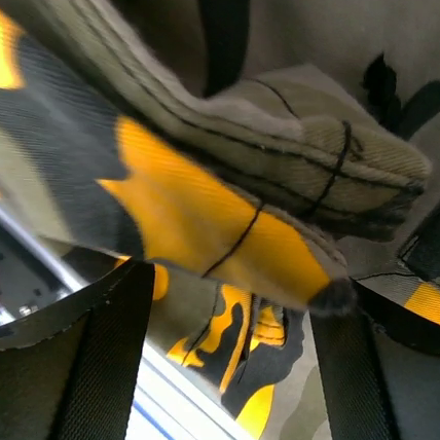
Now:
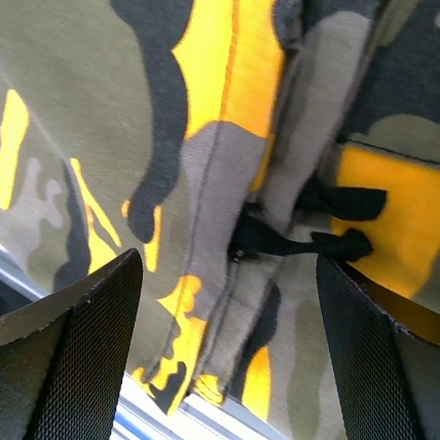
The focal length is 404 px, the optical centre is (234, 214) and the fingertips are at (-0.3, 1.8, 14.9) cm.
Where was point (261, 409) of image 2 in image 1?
[254, 433]
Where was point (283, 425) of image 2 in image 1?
out of view
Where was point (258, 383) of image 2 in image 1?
[255, 414]
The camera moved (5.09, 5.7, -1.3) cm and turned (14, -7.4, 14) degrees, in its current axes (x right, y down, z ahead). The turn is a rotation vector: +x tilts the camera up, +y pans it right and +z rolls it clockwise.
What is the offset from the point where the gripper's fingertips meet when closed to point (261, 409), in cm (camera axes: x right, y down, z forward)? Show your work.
Same point in image 1: (254, 433)
Lens distortion: small
Corrected for the turn = (254, 433) rotated by (-14, 7.4, -14) degrees = (394, 569)
Parallax in y = 569 - 409 = 160 px
Pixels from centre = 569 - 214 = 355 px
Depth = (focal length * move down - pixels from centre * move ahead) / parallax = (404 * 5.7 - 355 * (-1.3)) / 160 = (2302.8 - (-461.5)) / 160 = 2764.3 / 160 = 17.3 cm
Right of the camera = (x - centre x) * depth / focal length = (261 - 234) * 17.3 / 404 = 1.2 cm
Down from the camera = (y - centre y) * depth / focal length = (409 - 214) * 17.3 / 404 = 8.4 cm
From the fingertips = (right, down, depth) - fingertips = (1.2, 8.4, 17.3) - (-0.3, 1.8, 14.9) = (1.5, 6.6, 2.4) cm
Between the fingers? no
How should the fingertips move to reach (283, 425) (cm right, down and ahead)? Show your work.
Same point in image 1: out of view, so can't triangulate
Depth ≈ 16.5 cm
Right of the camera = (x - centre x) * depth / focal length = (283 - 234) * 16.5 / 404 = 2.0 cm
Down from the camera = (y - centre y) * depth / focal length = (425 - 214) * 16.5 / 404 = 8.6 cm
From the fingertips = (right, down, depth) - fingertips = (2.0, 8.6, 16.5) - (-0.3, 1.8, 14.9) = (2.3, 6.8, 1.6) cm
Between the fingers? no
